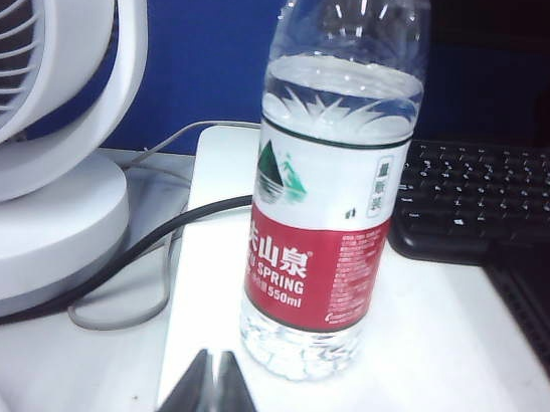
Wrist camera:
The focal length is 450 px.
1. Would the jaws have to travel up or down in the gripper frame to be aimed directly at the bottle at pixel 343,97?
up
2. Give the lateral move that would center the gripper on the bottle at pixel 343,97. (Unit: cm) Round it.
right by 4
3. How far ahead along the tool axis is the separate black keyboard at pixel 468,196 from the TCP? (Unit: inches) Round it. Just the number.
10
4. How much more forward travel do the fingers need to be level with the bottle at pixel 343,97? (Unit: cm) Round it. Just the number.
9
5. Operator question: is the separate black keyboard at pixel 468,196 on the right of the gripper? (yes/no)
yes
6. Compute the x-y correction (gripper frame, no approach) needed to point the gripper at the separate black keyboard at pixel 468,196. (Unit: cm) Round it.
right by 17 / down by 12
